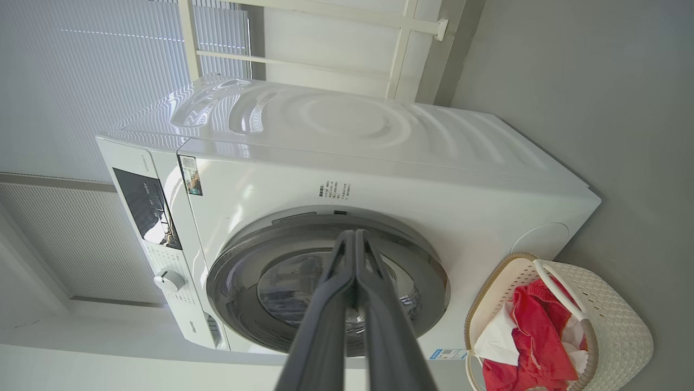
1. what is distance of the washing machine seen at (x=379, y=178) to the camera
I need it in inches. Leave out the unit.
15.9
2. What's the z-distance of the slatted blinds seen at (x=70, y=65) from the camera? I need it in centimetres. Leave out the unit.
95.2
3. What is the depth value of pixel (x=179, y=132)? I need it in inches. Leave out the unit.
17.0
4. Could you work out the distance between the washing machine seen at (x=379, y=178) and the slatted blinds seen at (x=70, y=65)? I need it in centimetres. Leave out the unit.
133.6
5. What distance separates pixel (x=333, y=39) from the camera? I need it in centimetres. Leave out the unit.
108.6
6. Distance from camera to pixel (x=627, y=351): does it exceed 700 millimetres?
No
